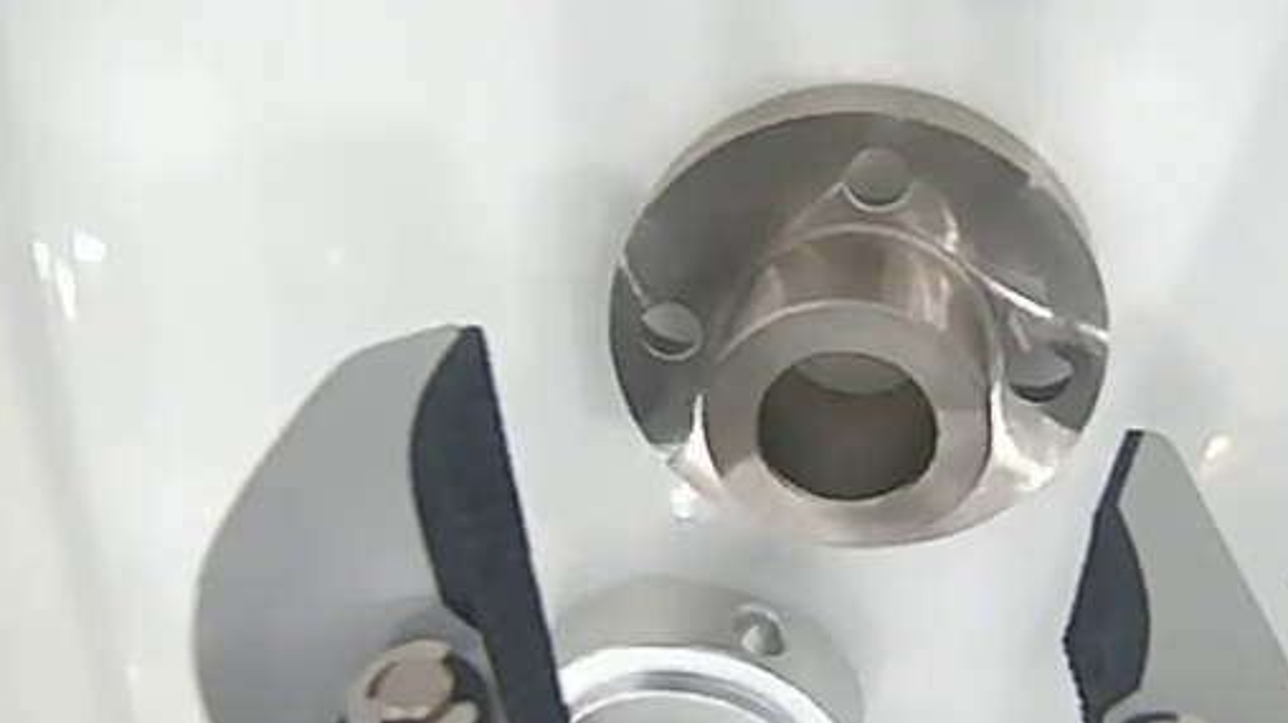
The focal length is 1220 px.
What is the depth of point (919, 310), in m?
0.116
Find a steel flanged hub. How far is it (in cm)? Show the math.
Pixel: (858, 353)
Endpoints: (643, 205), (1083, 425)
Size in the image = √((1083 - 643)² + (425 - 205)²) = 492 px
Actual size ≈ 5.1 cm
Depth = focal length × actual size / size in the image = 1220 × 5.1 / 492 = 12.6 cm
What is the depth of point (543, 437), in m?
0.158
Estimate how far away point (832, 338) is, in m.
0.116
